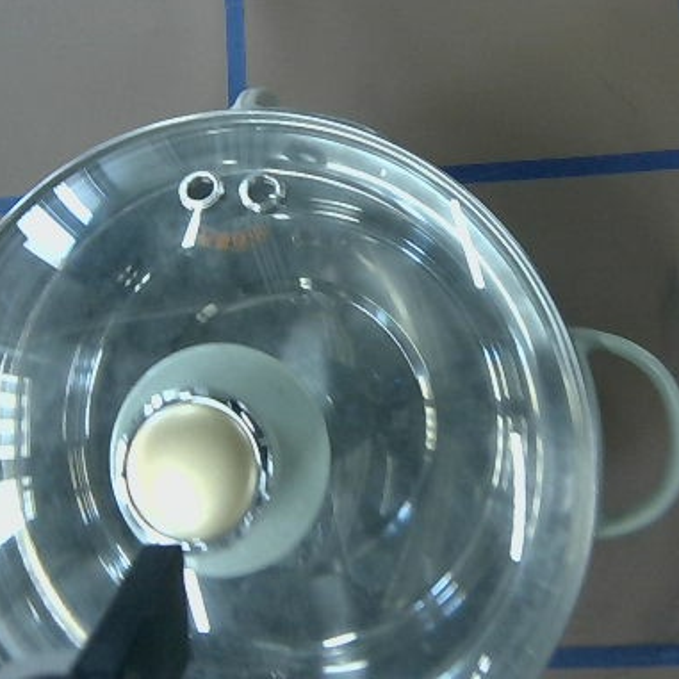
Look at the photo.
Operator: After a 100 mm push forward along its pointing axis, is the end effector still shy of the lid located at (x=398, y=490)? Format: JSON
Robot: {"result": true}
